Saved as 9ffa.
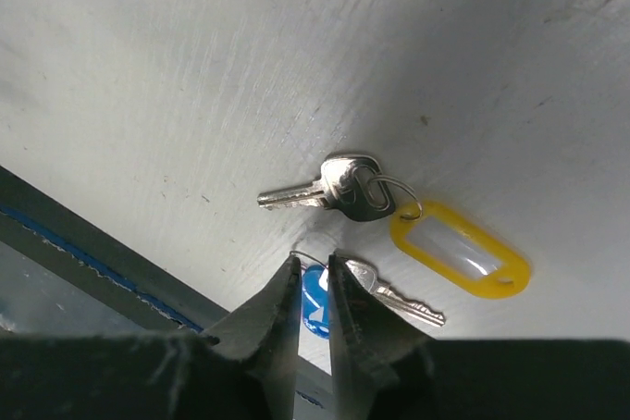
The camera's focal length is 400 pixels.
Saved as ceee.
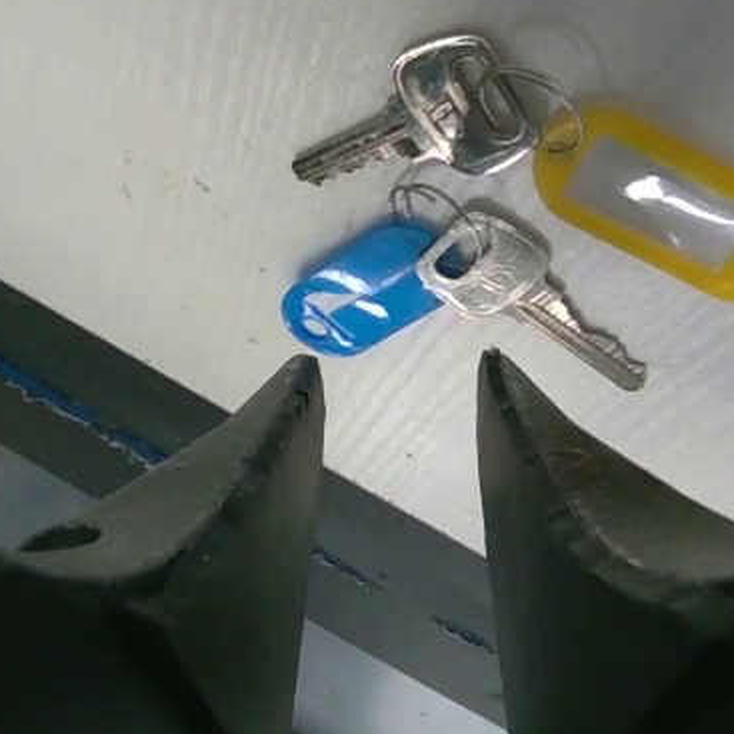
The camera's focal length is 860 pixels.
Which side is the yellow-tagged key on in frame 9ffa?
right
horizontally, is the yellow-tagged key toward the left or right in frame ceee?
right
